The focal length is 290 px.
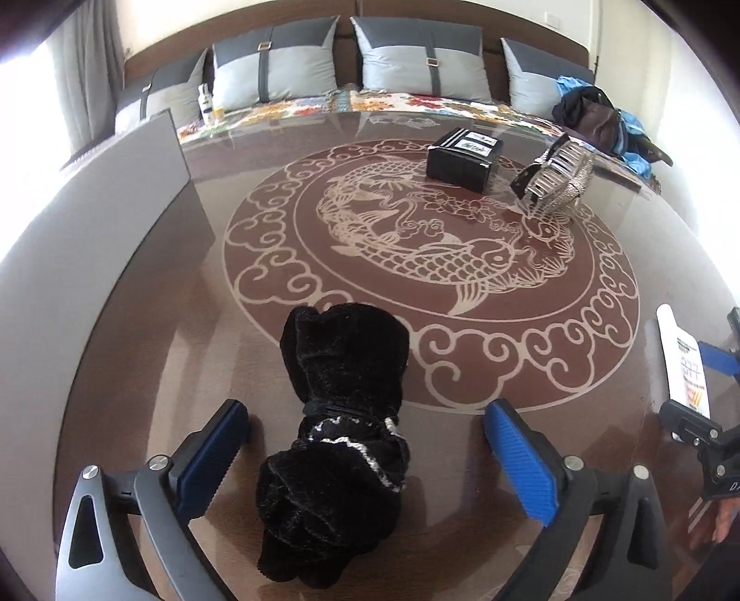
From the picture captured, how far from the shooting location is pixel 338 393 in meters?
0.085

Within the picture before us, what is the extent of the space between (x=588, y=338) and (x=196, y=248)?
0.277 m

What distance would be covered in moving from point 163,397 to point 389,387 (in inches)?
4.60

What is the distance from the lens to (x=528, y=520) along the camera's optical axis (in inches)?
3.23

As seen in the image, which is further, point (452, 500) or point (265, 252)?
point (265, 252)

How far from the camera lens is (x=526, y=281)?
0.521ft

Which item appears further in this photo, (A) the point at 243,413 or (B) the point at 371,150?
(B) the point at 371,150

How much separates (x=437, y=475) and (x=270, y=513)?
67mm

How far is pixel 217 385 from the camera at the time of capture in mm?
124

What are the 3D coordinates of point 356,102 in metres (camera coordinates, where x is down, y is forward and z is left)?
(-0.721, 0.740, 0.018)

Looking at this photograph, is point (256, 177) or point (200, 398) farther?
point (256, 177)

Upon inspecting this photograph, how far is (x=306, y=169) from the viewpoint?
0.254 m

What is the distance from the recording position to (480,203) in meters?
0.212

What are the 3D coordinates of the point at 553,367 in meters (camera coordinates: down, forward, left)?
(0.024, 0.124, -0.100)

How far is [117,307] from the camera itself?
15.6 cm

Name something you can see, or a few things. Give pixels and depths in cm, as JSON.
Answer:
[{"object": "table", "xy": [578, 259], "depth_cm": 17.3}]

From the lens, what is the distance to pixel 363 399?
8.5 cm

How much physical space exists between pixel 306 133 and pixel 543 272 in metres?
0.352
